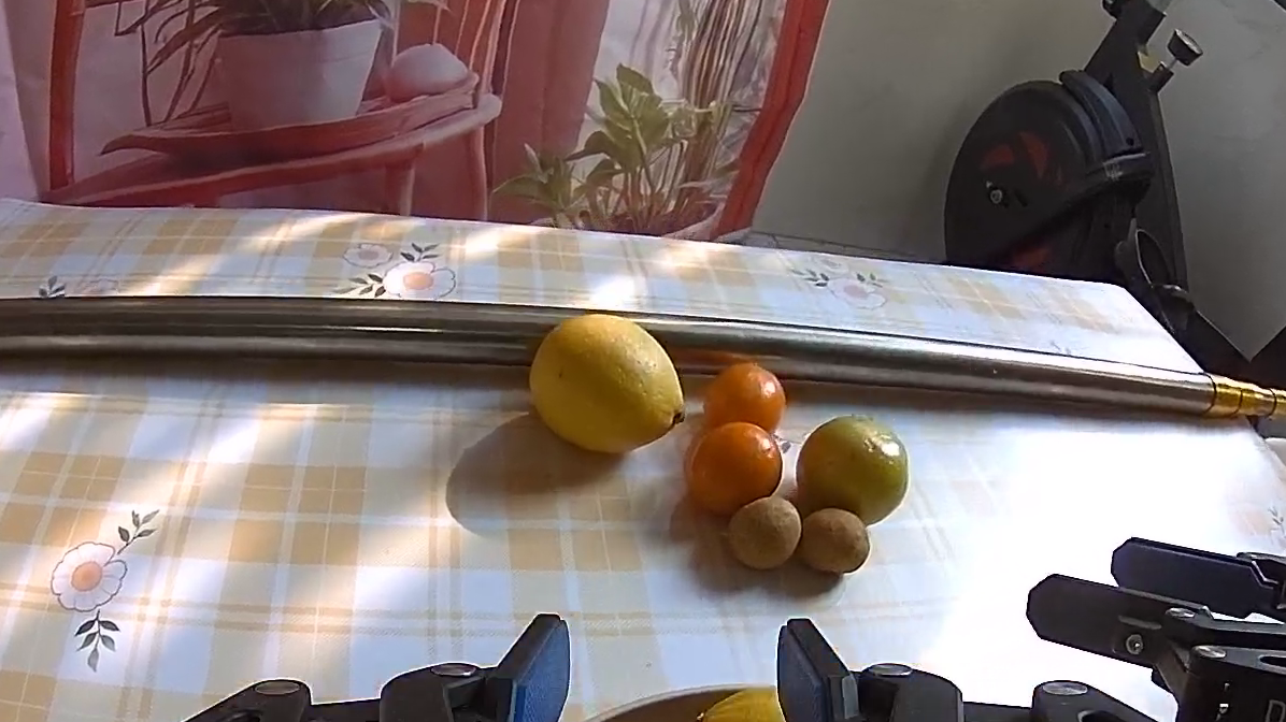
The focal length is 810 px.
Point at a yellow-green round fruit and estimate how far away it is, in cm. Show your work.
Pixel: (603, 384)
Opposite edges: (577, 316), (628, 449)
Span in pixels = √((628 − 577)² + (449 − 316)²) = 142 px
Physical span ≈ 5.7 cm
Distance from the camera = focal length × physical span ÷ span in pixels = 810 × 5.7 ÷ 142 = 32.5 cm
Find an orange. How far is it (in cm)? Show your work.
Pixel: (734, 466)
Opposite edges: (687, 487), (776, 444)
Span in pixels = √((776 − 687)² + (487 − 444)²) = 99 px
Physical span ≈ 4.0 cm
Distance from the camera = focal length × physical span ÷ span in pixels = 810 × 4.0 ÷ 99 = 32.7 cm
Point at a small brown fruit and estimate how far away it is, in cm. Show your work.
Pixel: (765, 530)
Opposite edges: (728, 532), (800, 532)
Span in pixels = 800 − 728 = 72 px
Physical span ≈ 2.8 cm
Distance from the camera = focal length × physical span ÷ span in pixels = 810 × 2.8 ÷ 72 = 31.5 cm
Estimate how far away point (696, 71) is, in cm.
87.5
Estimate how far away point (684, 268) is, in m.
0.481
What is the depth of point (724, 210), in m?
1.091
